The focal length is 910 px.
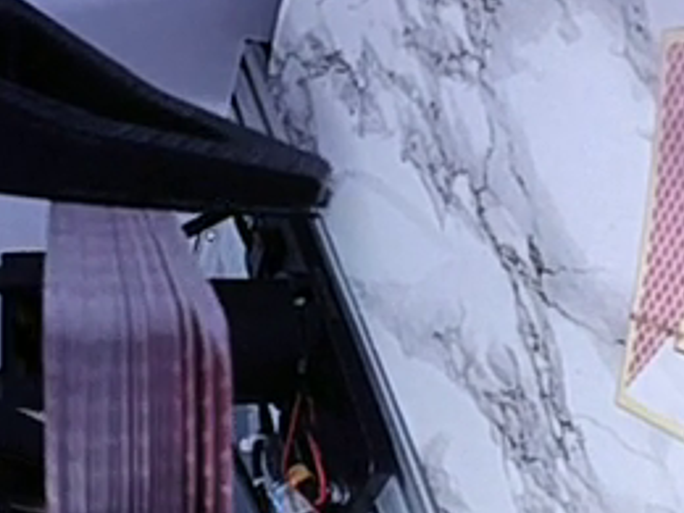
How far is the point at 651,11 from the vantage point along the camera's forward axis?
9.08 inches

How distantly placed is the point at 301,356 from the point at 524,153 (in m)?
0.175

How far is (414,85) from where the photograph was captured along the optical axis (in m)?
0.361

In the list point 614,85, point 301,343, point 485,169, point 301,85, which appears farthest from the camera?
point 301,85

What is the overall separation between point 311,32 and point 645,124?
265 millimetres

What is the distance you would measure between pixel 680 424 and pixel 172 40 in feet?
1.486

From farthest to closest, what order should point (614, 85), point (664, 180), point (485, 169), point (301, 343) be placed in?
point (301, 343) → point (485, 169) → point (614, 85) → point (664, 180)

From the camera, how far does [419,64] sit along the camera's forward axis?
35.8 centimetres

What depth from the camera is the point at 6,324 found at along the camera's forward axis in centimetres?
36.2

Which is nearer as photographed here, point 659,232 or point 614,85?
point 659,232

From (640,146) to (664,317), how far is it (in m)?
0.058

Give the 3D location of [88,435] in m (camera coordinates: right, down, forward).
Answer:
(-0.024, 0.017, 0.083)

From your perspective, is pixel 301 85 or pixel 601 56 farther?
pixel 301 85

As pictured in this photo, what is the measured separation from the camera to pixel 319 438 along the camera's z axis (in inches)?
16.27

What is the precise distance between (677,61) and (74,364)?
16.2cm

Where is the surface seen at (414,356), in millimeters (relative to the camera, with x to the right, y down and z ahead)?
(28, 39, 355)

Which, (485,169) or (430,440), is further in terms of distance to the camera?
(430,440)

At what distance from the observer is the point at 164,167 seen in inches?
4.44

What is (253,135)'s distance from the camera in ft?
0.419

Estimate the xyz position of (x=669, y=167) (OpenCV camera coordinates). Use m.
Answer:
(0.075, -0.019, 0.199)

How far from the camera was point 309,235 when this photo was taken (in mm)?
465

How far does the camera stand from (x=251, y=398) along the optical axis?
431mm
